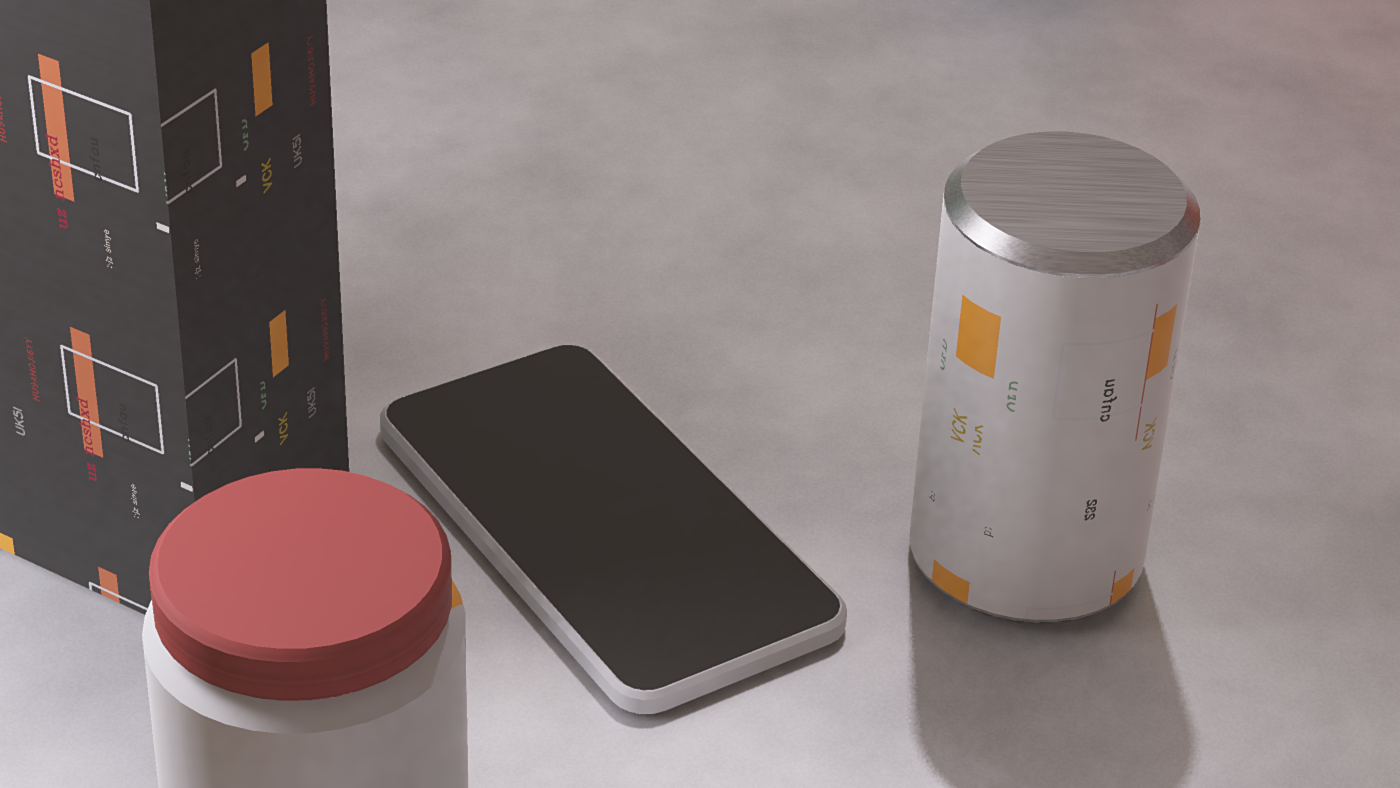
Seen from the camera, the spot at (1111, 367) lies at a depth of 72.8 centimetres.
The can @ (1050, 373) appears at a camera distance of 72.8 centimetres.
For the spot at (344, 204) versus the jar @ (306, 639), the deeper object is the spot at (344, 204).
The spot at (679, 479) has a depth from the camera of 81.5 centimetres.
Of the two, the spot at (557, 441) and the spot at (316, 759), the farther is the spot at (557, 441).
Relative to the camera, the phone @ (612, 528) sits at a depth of 79.6 centimetres.
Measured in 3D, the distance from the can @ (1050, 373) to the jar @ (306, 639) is 21.8 centimetres.
